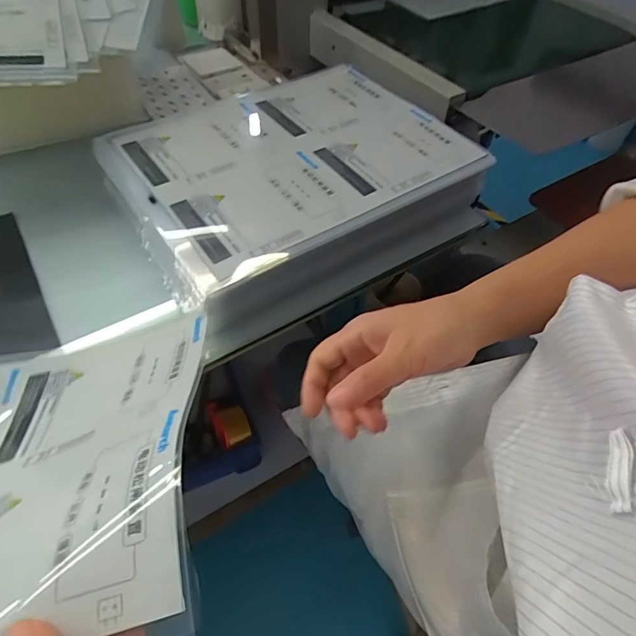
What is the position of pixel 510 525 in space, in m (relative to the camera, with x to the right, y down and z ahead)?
(0.089, 0.096, 0.207)

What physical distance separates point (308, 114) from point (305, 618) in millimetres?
984

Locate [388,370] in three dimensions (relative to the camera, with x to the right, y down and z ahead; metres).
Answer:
(0.046, 0.034, 0.292)

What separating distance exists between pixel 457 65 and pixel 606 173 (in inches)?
20.49

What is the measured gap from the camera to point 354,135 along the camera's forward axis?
1.856 feet

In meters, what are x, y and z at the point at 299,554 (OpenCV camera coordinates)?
(-0.043, 0.536, 1.013)

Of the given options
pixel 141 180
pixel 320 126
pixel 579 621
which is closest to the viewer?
pixel 579 621

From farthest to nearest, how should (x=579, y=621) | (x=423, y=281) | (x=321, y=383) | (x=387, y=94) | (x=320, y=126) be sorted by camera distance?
1. (x=423, y=281)
2. (x=387, y=94)
3. (x=320, y=126)
4. (x=321, y=383)
5. (x=579, y=621)

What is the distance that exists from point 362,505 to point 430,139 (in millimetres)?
445

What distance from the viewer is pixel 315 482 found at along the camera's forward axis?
1046 millimetres

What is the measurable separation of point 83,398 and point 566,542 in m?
0.360

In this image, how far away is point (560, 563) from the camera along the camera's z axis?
0.173 metres

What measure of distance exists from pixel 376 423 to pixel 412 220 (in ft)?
0.981

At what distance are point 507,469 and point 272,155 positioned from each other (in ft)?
1.409

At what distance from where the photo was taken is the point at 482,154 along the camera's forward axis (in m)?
0.545

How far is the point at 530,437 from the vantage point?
0.822ft

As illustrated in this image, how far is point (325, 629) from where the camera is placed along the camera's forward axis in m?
0.957

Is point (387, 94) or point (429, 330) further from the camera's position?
point (387, 94)

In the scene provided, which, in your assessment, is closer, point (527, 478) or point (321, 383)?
point (527, 478)

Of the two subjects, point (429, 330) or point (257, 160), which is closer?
point (429, 330)

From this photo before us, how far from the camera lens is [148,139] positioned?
549mm

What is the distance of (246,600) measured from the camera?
945mm

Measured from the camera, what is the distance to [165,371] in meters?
0.371
